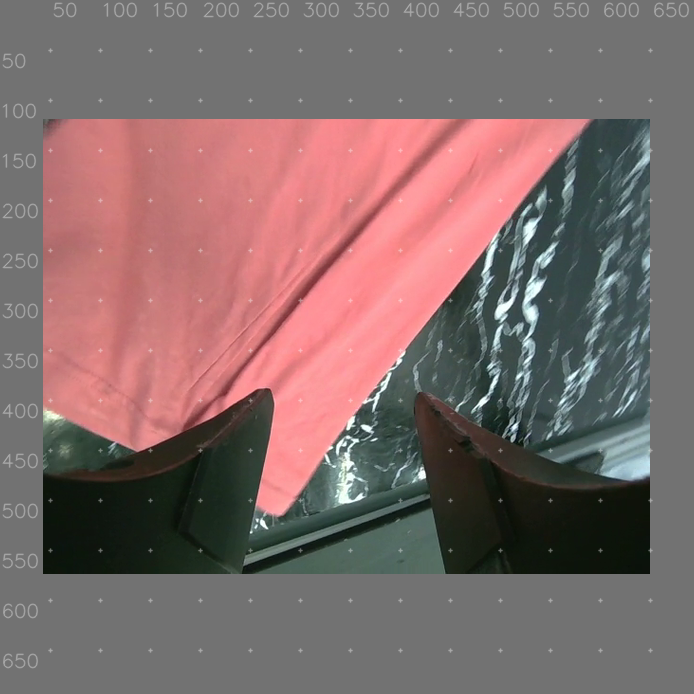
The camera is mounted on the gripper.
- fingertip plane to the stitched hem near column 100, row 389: 0.039 m.
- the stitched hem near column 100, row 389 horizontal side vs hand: Left.
